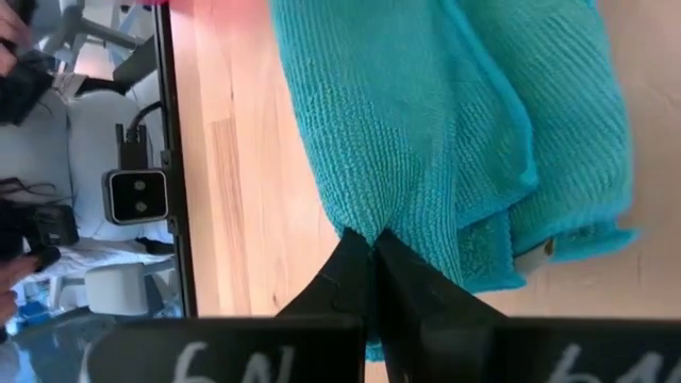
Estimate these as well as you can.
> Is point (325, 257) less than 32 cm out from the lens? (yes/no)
yes
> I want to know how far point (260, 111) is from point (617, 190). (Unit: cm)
19.5 cm or so.
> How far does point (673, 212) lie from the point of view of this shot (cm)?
Depth: 9.9 cm.
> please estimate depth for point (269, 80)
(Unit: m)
0.220 m, roughly.
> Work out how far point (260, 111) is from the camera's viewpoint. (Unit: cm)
Somewhere near 23.0 cm.
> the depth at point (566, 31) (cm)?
About 10.7 cm from the camera.
